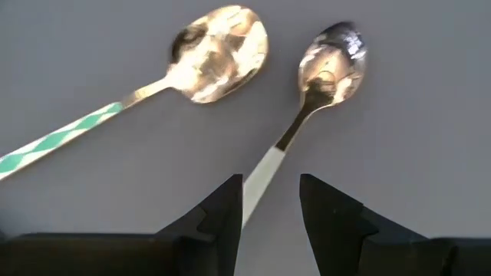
Estimate how much forward motion is left before the fingertips draw even with the white-handled spoon at [307, 107]. [centimetres] Answer: around 1.8 centimetres
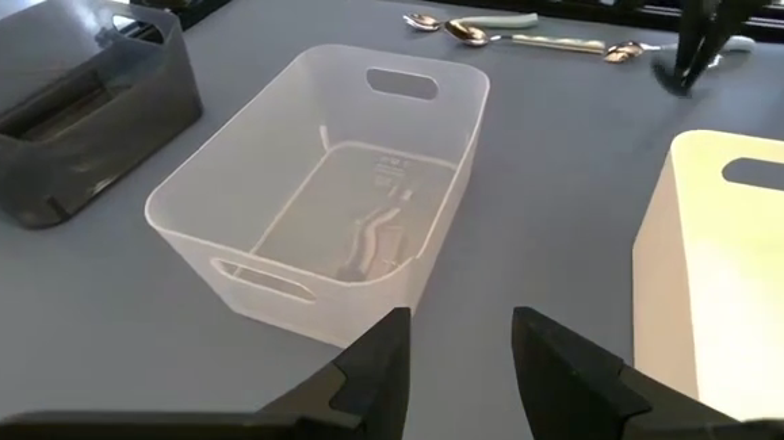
Estimate how much forward motion is left before the fingertips draw even with the white tray at [754, 257]. [centimetres] Answer: around 17.0 centimetres
